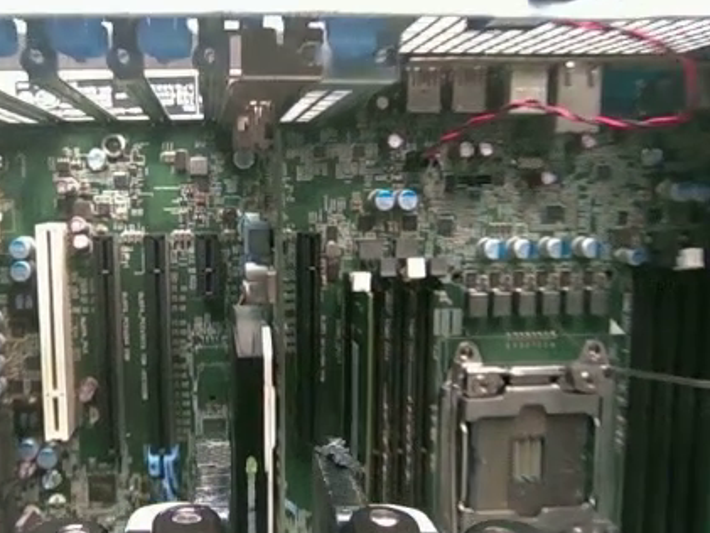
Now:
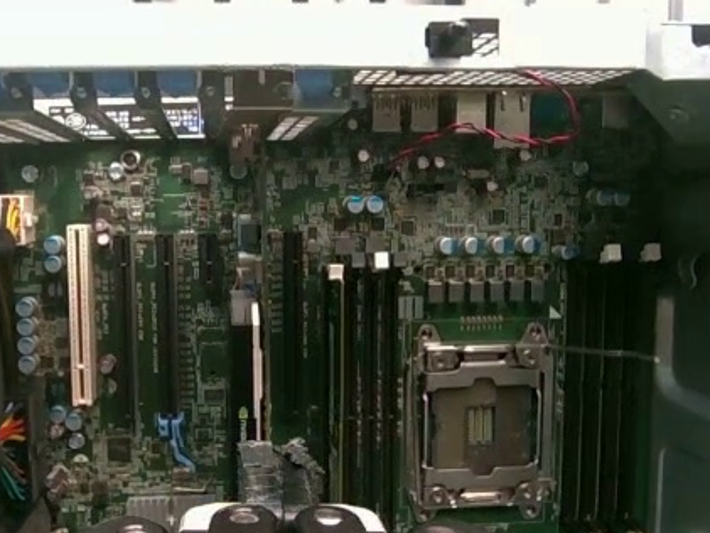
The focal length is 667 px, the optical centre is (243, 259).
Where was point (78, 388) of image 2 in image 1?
[52, 419]
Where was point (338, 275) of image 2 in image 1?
[364, 285]
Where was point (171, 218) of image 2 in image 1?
[162, 215]
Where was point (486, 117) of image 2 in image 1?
[547, 94]
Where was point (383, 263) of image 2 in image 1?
[418, 271]
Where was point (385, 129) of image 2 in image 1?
[422, 109]
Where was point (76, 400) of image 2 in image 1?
[50, 433]
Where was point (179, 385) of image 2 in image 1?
[173, 413]
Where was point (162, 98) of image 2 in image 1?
[149, 69]
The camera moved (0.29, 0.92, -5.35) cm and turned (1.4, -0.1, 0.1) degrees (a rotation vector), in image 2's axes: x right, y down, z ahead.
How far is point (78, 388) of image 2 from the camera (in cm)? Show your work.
Match in image 1: (52, 419)
Lens distortion: small
Corrected for the turn = (52, 419) rotated by (-1.4, 0.1, -0.1) degrees = (52, 437)
Shift in y = 437 - 388 = 49 px
Pixels from centre = 437 - 259 = 178 px
Depth = (focal length * move down - pixels from centre * move ahead) / shift = (667 * 0.92 - 178 * (-5.35)) / 49 = (613.64 - (-952.3)) / 49 = 1565.94 / 49 = 32.0 cm
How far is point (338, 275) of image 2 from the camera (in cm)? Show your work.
Match in image 1: (364, 285)
Lens distortion: small
Corrected for the turn = (364, 285) rotated by (-1.4, 0.1, -0.1) degrees = (365, 301)
Shift in x = 365 - 338 = 27 px
Pixels from centre = 365 - 243 = 122 px
Depth = (focal length * move right - pixels from centre * move ahead) / shift = (667 * 0.29 - 122 * (-5.35)) / 27 = (193.43 - (-652.7)) / 27 = 846.13 / 27 = 31.3 cm
